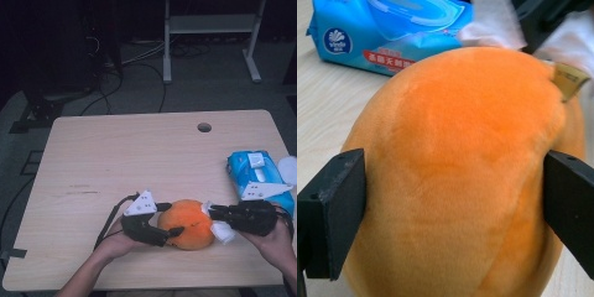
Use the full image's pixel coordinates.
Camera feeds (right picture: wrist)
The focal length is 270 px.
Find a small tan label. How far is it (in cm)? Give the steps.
Pixel: (569, 78)
Edge pixels: (554, 70), (578, 90)
Size in the image = √((578 − 554)² + (90 − 70)²) = 31 px
True size ≈ 1.1 cm
Distance = focal length × true size / size in the image = 270 × 1.1 / 31 = 9.6 cm
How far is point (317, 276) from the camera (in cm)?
6.9
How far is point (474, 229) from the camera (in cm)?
8.6
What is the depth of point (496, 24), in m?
0.13
